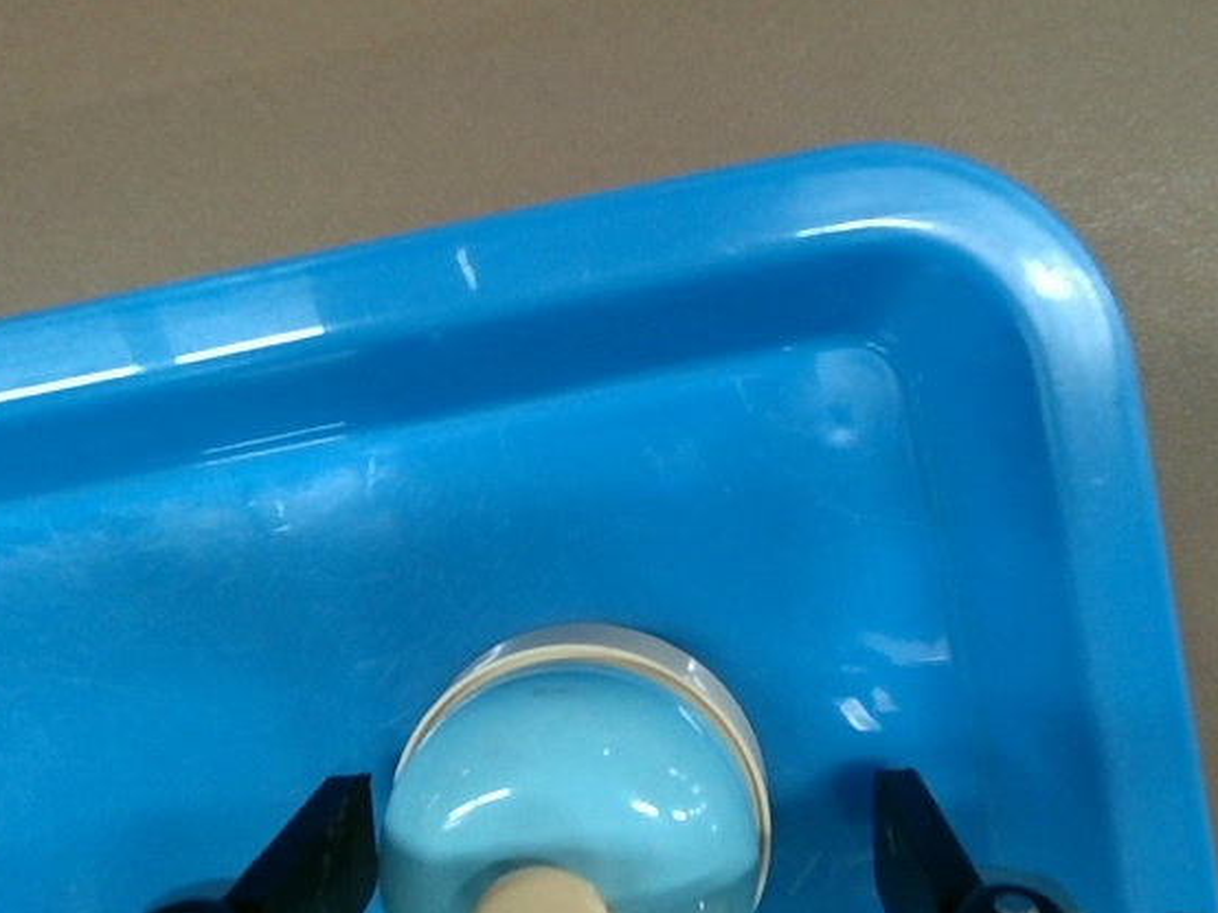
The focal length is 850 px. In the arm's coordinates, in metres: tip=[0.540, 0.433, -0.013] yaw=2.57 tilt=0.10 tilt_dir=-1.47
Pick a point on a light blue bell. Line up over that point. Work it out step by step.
Light blue bell: pixel (580, 826)
Going straight down, the gripper lands at: (623, 786)
Error right in the picture ≈ 0.000 m
Error up in the picture ≈ 0.014 m (as if seen from straight overhead; perspective puts the point's pixel below the landing spot)
Picture right, in the arm's axes = (cos(yaw), sin(yaw)) = (cos(2.57), sin(2.57)) = (-0.841, 0.541)
Picture up, in the arm's axes = (-sin(yaw), cos(yaw)) = (-0.541, -0.841)
Move = error right × picture right + error up × picture up = 0.000 × (-0.841, 0.541) + 0.014 × (-0.541, -0.841) = (-0.008, -0.012) m
New position = tip + move = (0.540, 0.433) + (-0.008, -0.012) = (0.532, 0.421) m
Length of the move = √((-0.008)² + (-0.012)²) = 0.014 m
Lined up before the move (within 0.02 m)? 0.014 < 0.02, so yes
